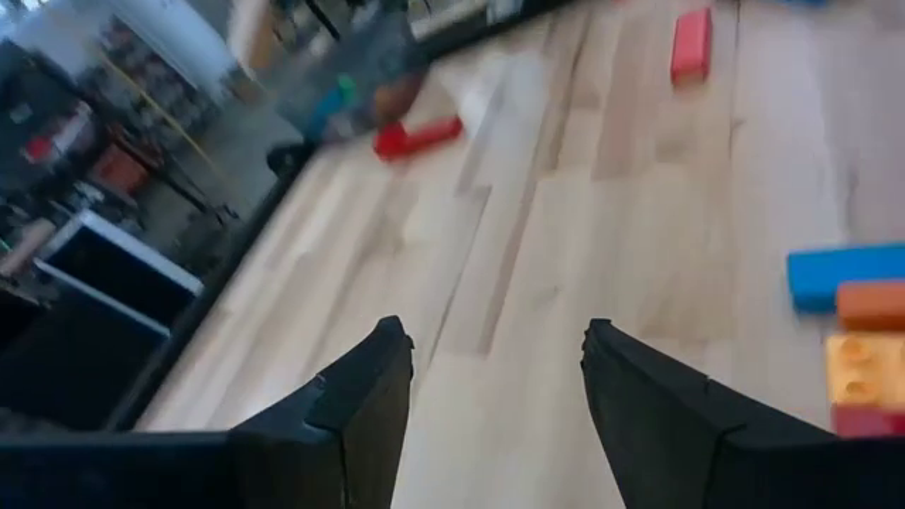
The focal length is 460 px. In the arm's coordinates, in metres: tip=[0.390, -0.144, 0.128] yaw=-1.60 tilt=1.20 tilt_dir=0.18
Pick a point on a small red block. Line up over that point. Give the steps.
Small red block: pixel (689, 69)
Where the gripper would land: (633, 505)
Offset right in the image ≈ 0.119 m
Offset up in the image ≈ 0.264 m
Image right, in the arm's axes = (cos(yaw), sin(yaw)) = (cos(-1.60), sin(-1.60)) = (-0.029, -1.000)
Image up, in the arm's axes = (-sin(yaw), cos(yaw)) = (1.000, -0.029)
Move = offset right × image right + offset up × image up = 0.119 × (-0.029, -1.000) + 0.264 × (1.000, -0.029) = (0.261, -0.127) m
Target = tip + move = (0.390, -0.144) + (0.261, -0.127) = (0.651, -0.271) m
Length of the move = √(0.261² + (-0.127)²) = 0.290 m
Lined up before the move (within 0.02 m)? 0.290 ≥ 0.02, so no
